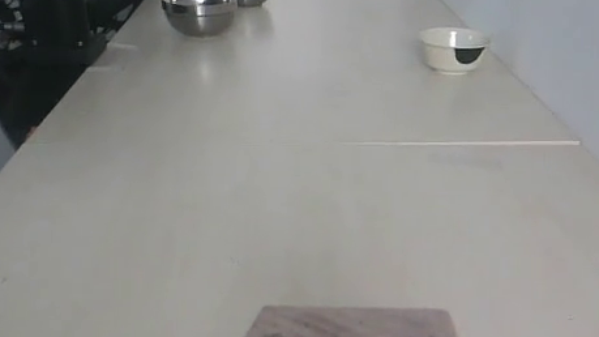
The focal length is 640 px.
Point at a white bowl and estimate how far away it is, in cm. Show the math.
Pixel: (454, 51)
Edges: (424, 50), (484, 50)
Span in pixels = 484 - 424 = 60 px
Real span: about 10.0 cm
Depth = focal length * real span / span in pixels = 640 * 10.0 / 60 = 106.7 cm
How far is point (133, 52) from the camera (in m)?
1.15
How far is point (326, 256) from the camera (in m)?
0.61
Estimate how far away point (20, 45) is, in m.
1.21
